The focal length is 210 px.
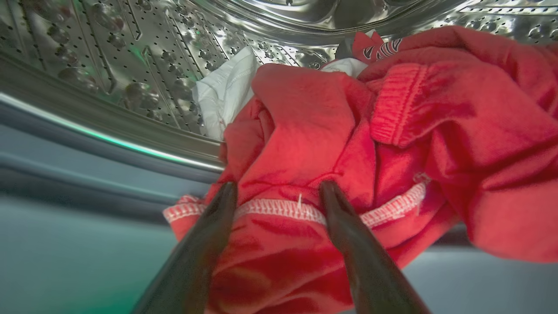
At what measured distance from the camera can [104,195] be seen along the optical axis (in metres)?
0.099

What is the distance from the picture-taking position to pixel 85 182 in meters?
0.096

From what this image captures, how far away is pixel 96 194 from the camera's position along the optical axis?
0.098 meters

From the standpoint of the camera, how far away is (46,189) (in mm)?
87

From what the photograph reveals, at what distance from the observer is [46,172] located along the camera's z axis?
8.8cm

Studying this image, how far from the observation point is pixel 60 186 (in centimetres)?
9.1
